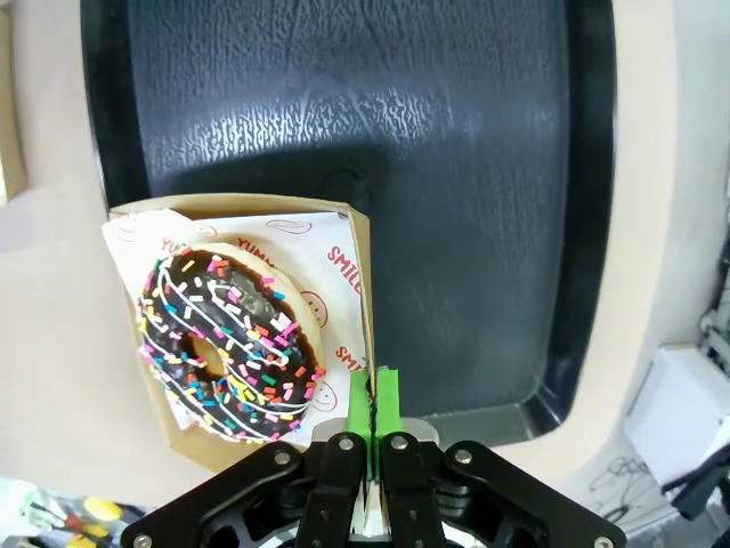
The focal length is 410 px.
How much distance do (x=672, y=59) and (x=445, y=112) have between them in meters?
0.18

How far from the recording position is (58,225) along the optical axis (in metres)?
0.22

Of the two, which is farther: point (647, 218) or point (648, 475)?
point (648, 475)

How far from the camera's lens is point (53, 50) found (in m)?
0.17

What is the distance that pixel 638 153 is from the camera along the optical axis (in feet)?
0.74

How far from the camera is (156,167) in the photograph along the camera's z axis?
0.681 ft

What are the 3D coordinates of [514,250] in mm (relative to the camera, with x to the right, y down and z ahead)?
(89, -20, 244)

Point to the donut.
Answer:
(250,376)

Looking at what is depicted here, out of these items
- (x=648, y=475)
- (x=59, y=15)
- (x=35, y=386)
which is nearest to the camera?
(x=59, y=15)

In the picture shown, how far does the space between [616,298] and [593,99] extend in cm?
15.1

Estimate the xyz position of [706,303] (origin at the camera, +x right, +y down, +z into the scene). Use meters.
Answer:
(1.398, 0.082, 1.322)

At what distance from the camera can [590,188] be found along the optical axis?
21.6cm

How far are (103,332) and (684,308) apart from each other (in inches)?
70.99

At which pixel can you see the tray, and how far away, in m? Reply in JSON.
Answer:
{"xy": [455, 171], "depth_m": 0.221}

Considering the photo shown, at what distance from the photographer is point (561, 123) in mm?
212

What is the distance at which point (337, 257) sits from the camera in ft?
0.48

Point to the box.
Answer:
[229,208]

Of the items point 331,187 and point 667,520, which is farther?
point 667,520

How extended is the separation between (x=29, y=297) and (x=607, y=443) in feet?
6.89

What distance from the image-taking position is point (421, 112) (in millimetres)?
206
